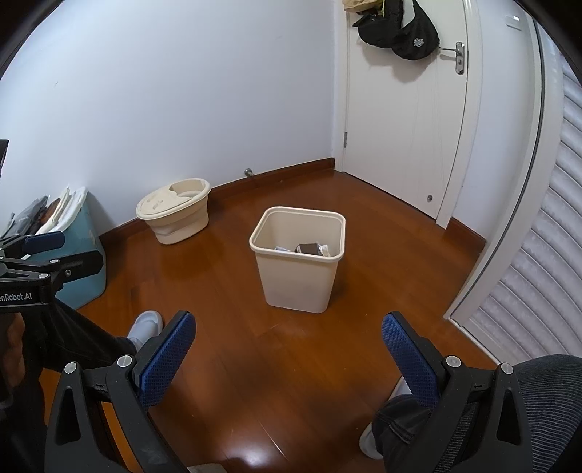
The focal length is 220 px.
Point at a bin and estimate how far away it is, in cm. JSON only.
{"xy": [298, 281], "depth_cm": 64.5}
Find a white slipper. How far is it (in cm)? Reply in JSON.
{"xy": [148, 326], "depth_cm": 61.9}
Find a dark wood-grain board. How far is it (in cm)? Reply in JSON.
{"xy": [271, 390], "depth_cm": 54.2}
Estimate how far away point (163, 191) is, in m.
1.027
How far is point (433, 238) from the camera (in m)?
1.050
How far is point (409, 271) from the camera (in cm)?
87.4
